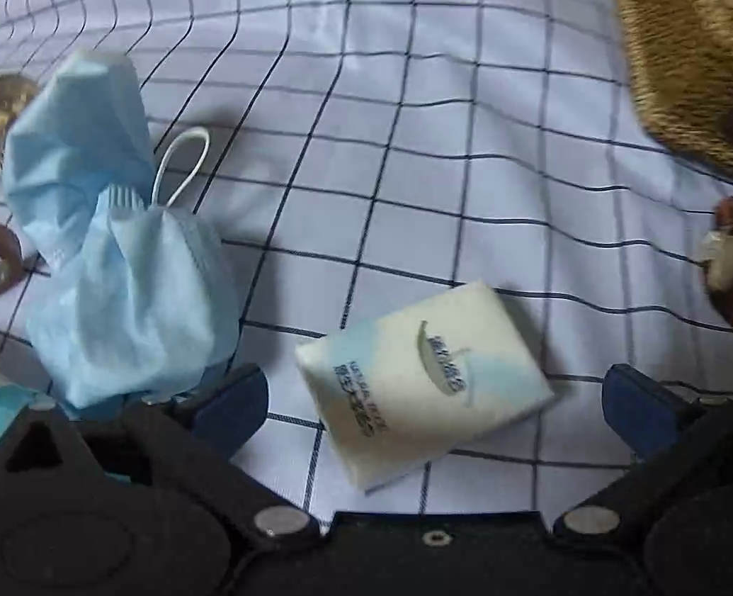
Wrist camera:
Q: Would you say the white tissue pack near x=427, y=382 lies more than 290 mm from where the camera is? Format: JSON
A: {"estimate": false}
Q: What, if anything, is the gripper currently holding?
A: The gripper is not holding anything.
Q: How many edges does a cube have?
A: Twelve edges
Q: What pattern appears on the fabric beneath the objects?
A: The fabric bears a grid of thin dark lines on a pale background.
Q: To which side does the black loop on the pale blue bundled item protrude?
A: The loop protrudes to the right, but it is white rather than black.
